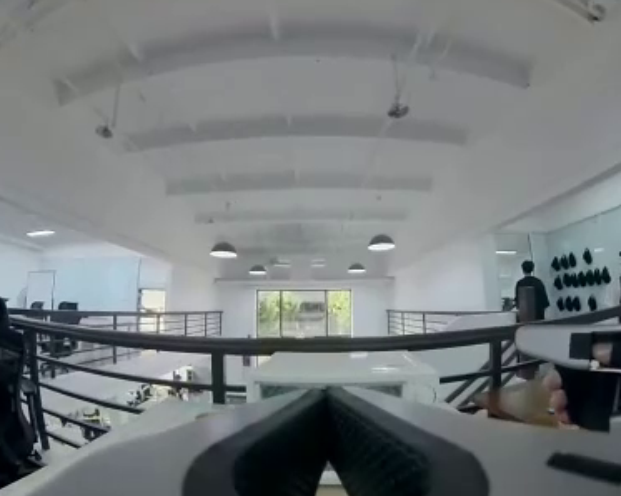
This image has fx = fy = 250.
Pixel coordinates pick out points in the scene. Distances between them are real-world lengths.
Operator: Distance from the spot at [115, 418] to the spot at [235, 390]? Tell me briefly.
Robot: I get 3.73 m.
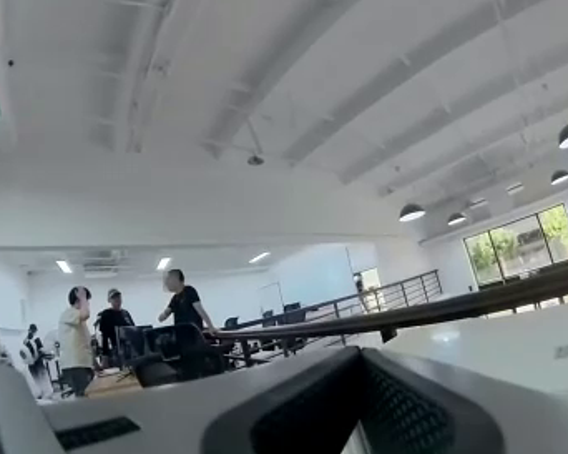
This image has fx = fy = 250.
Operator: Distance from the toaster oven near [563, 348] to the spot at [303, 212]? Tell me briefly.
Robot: I get 4.82 m.
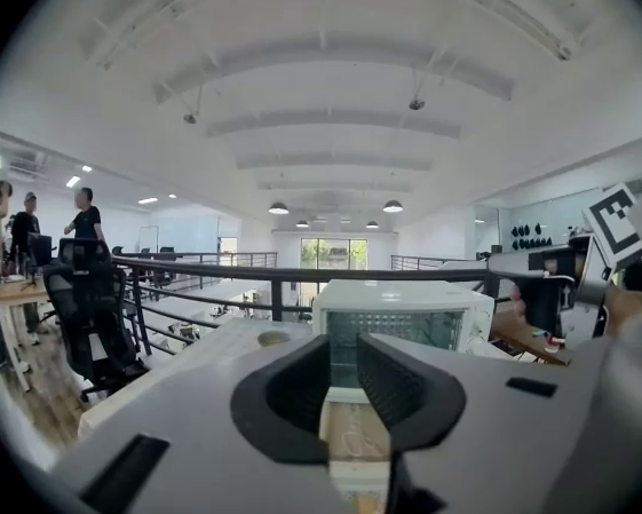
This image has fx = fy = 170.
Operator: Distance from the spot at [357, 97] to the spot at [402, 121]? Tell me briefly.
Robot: I get 1.02 m.
